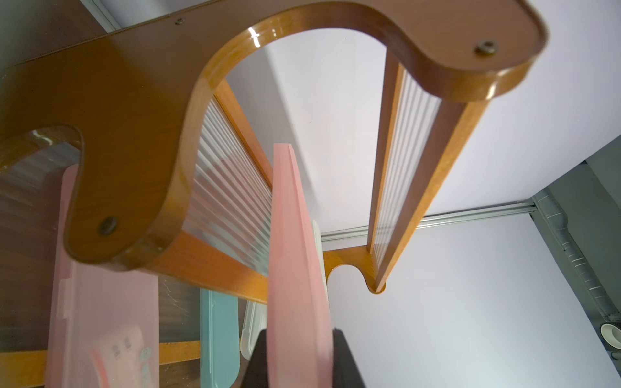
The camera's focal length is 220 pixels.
Operator: Depth of the surface at (533, 151) from the viewer? In centimeters, please. Just the number.
Robot: 53.4
Operator: What is the distance between the camera and the surface at (193, 97)? In centimeters, please. Just the number.
Robot: 9.5
Operator: What's the depth to the surface at (98, 243)? In centimeters, please. Just the number.
Robot: 7.1
Operator: Tell me the distance from the camera to the surface at (147, 357). In centimeters, please. Just the number.
Robot: 19.9
